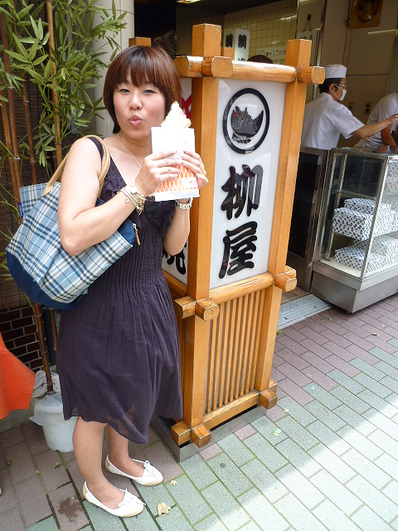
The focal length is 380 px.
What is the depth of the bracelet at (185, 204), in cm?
102.0
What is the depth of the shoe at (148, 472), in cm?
157.5
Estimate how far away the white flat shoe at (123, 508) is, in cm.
145.9
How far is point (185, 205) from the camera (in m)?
1.01
